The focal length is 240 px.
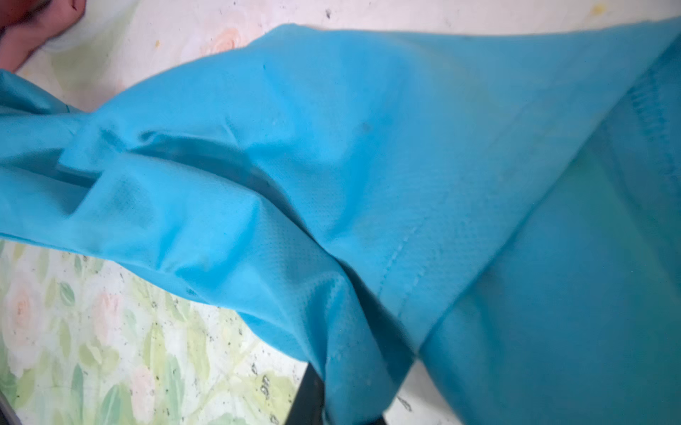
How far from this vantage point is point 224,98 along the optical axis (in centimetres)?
11.6

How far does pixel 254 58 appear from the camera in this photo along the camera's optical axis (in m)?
0.109

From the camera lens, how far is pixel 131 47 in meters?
0.228

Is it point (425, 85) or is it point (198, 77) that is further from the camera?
point (198, 77)

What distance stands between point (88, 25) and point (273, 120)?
1.081 feet

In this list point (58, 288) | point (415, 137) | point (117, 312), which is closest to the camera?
point (415, 137)

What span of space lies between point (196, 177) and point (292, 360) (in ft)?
0.346

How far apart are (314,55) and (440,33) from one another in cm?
6.6

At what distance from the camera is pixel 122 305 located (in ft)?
0.670

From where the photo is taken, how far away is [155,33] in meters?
0.214

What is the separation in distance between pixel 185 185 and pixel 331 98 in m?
0.078

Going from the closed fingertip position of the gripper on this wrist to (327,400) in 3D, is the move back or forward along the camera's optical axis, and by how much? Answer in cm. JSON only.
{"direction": "back", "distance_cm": 2.8}

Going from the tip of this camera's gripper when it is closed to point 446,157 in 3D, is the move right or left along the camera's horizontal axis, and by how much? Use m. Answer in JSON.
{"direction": "right", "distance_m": 0.040}

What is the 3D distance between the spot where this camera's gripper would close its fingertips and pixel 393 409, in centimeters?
4.8

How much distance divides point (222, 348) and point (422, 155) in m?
0.162

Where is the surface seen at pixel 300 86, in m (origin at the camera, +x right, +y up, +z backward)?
(-0.015, 0.057, -0.104)

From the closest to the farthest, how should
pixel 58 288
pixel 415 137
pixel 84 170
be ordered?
pixel 415 137 → pixel 84 170 → pixel 58 288

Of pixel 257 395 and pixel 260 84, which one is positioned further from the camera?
pixel 257 395

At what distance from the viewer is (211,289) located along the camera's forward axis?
12.2 centimetres

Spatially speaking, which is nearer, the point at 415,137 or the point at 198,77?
the point at 415,137

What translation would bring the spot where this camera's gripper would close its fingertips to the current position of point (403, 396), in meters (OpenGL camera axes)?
(0.034, -0.025, -0.018)

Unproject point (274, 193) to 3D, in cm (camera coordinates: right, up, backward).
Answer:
(-2.8, 1.4, -11.2)

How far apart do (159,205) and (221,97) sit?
0.060m

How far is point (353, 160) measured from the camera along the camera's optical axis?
0.318 feet

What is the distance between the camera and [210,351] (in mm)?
162

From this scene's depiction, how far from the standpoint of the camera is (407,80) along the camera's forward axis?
9.1cm

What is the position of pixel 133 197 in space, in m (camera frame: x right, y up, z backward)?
(-0.106, 0.014, -0.125)
